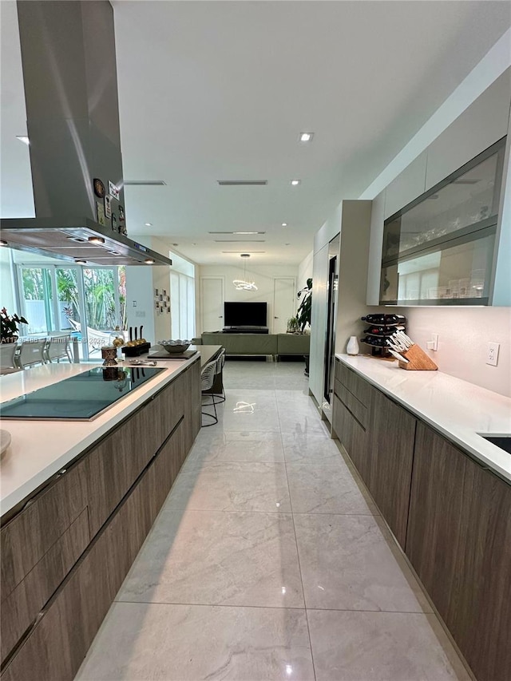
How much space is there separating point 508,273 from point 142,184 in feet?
12.6

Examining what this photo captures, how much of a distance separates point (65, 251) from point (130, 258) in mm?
435

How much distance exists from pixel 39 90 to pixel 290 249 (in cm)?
663

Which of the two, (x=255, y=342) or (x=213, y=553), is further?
(x=255, y=342)

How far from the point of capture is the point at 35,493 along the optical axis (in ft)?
2.89

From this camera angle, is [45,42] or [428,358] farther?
[428,358]

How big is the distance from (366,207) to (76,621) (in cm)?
347

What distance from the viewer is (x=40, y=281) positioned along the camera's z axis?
7.39m

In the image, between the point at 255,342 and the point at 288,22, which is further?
the point at 255,342

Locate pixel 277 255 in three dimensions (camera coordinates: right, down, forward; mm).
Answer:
(647, -2493, 8758)

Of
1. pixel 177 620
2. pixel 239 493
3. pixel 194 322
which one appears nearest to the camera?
pixel 177 620

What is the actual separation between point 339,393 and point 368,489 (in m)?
0.98

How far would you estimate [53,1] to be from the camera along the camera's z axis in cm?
142

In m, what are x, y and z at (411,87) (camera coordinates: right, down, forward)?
(1.03, -1.67, 1.96)

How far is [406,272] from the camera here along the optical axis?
224cm

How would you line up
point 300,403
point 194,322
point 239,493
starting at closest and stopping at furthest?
point 239,493
point 300,403
point 194,322

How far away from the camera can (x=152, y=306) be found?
6648 millimetres

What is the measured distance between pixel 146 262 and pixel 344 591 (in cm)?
255

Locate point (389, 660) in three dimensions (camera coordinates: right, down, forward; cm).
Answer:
(55, 131, 122)

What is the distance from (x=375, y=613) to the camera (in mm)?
1396

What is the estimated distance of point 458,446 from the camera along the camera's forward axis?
47.1 inches

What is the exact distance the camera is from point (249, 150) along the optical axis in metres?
2.84

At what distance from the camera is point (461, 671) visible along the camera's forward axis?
3.90 feet
